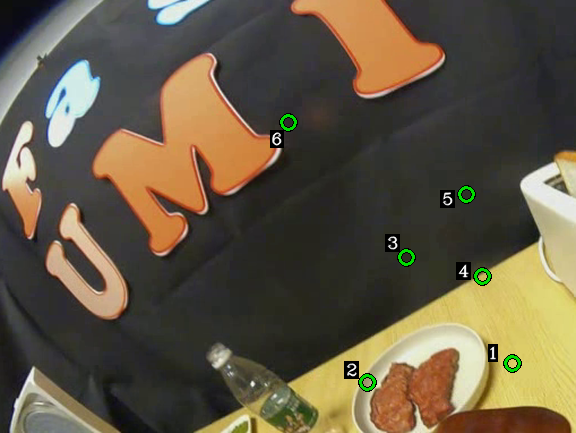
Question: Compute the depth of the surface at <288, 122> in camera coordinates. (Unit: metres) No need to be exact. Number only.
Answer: 0.60

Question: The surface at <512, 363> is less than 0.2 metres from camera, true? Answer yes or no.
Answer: No

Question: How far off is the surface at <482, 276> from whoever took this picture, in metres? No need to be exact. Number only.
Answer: 0.51

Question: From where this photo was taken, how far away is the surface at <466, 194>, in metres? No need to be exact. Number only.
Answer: 0.55

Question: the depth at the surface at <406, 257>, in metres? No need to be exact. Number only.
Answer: 0.60

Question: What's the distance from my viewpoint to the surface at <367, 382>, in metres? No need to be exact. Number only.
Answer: 0.44

